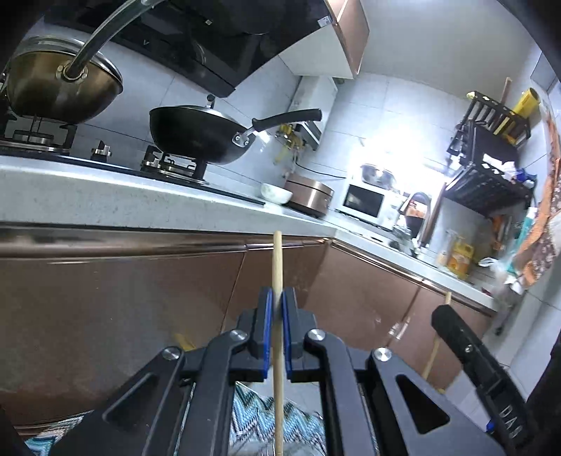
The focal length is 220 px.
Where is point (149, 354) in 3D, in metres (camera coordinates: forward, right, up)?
(0.264, -0.205, -0.191)

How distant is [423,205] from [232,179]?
1.163 metres

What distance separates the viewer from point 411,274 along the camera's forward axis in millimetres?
757

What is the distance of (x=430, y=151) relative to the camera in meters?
1.151

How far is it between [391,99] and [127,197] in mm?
1818

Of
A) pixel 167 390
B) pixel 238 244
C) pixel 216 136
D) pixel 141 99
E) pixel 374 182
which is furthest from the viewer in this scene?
pixel 374 182

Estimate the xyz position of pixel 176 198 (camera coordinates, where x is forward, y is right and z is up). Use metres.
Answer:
(0.223, -0.115, 0.043)

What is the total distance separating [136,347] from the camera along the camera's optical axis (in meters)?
0.237

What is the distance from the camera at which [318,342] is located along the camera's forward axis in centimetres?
7.5

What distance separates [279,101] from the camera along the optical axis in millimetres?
1121

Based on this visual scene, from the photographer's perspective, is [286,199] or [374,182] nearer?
[286,199]

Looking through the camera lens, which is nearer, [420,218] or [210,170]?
[210,170]

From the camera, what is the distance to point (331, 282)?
0.923 meters

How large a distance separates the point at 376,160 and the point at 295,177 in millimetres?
616

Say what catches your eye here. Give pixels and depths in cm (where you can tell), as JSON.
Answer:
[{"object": "counter", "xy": [140, 207], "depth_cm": 18.7}, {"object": "wooden chopstick", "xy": [278, 267]}]

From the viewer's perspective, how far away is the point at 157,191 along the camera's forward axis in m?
0.199

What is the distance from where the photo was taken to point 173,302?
0.282 m

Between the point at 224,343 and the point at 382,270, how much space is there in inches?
34.70
